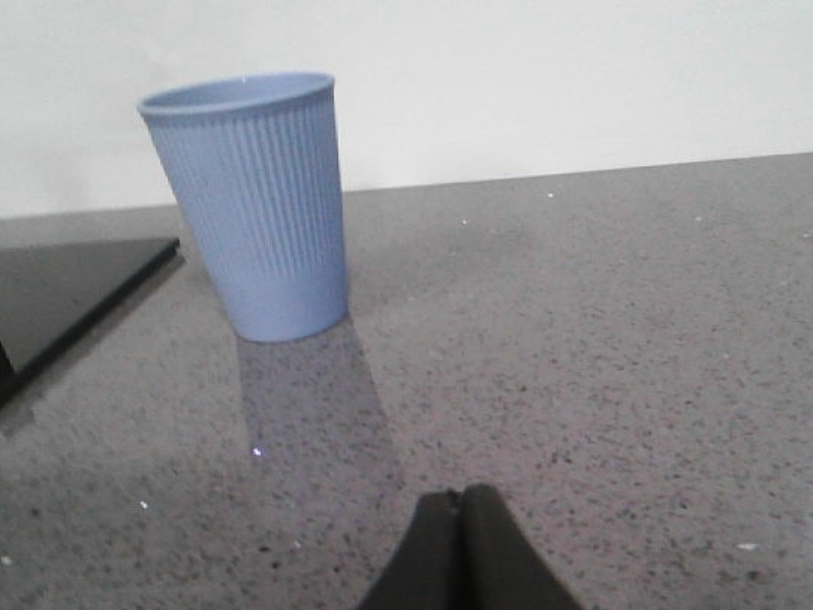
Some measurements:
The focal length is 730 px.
For my lab report, what is the width of the light blue ribbed cup?
[a] 5.2 inches
[b] 2.6 inches
[c] 1.3 inches
[d] 0.7 inches
Answer: b
How long is the light blue ribbed cup at its longest point?
[a] 4.9 inches
[b] 2.4 inches
[c] 3.4 inches
[d] 7.0 inches
Answer: a
Distance of the light blue ribbed cup from the lens?
[a] 2.5 inches
[b] 11.7 inches
[c] 5.4 inches
Answer: b
